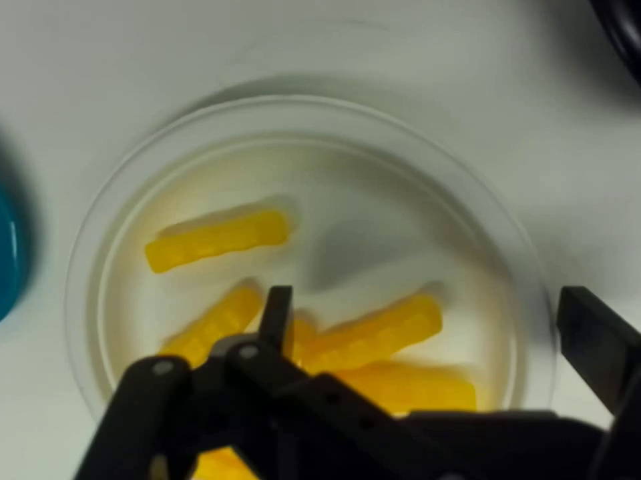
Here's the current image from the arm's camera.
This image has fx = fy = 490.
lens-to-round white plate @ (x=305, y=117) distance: 15.7 cm
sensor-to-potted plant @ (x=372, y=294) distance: Potted plant not found
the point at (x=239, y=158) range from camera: 16.8 cm
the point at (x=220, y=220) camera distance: 17.7 cm
